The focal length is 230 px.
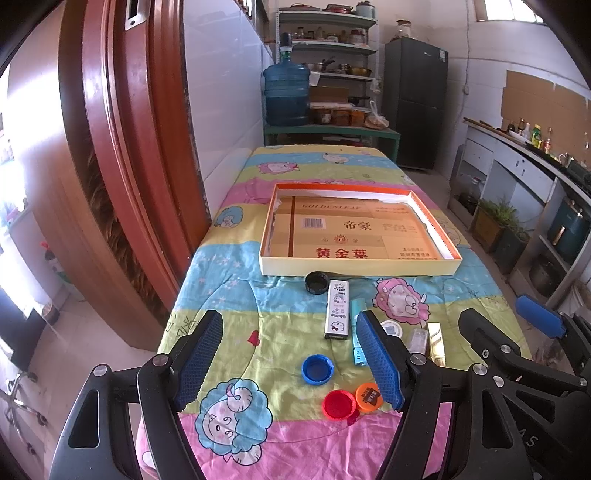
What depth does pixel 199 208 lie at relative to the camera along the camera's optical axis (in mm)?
364

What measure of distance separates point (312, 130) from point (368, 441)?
1.304 meters

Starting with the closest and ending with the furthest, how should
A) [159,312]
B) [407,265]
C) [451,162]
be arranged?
[407,265] → [159,312] → [451,162]

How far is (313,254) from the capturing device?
0.328 metres

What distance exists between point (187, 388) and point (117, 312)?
0.677 meters

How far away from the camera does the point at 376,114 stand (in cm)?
110.3

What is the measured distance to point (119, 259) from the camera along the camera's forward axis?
37.7cm

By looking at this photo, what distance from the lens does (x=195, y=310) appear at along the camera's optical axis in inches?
10.08

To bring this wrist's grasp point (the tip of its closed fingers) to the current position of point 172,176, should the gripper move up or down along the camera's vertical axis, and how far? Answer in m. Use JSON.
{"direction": "up", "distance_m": 0.142}

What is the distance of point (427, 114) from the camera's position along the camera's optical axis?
1684 millimetres

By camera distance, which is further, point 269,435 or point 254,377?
point 254,377

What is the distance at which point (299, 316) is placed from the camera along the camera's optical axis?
0.828 feet

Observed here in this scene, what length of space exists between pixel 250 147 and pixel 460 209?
59.76 inches

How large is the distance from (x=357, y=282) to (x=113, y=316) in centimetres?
71.7

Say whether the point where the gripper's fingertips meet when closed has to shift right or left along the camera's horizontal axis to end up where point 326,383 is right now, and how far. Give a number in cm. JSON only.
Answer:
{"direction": "right", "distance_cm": 3.4}

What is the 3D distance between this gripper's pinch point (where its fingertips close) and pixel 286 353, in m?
0.111

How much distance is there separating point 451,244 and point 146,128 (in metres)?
0.471

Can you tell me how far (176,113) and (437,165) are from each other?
2.701 m

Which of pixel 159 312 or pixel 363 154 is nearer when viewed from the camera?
pixel 159 312

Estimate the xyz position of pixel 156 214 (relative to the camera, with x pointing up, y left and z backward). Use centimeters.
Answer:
(5.9, 20.8, -30.4)

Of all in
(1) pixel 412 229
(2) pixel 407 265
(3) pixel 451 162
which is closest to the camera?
(2) pixel 407 265

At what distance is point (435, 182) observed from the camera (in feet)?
6.238

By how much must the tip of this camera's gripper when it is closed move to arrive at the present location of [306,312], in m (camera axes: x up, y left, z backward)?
(-0.033, -0.017, -0.125)

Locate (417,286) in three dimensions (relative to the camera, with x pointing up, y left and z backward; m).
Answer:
(-0.046, -0.172, -0.275)

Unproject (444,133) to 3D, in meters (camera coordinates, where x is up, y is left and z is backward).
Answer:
(1.300, -1.676, -1.818)

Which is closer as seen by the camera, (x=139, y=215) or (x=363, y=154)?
(x=139, y=215)

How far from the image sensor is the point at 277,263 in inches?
11.17
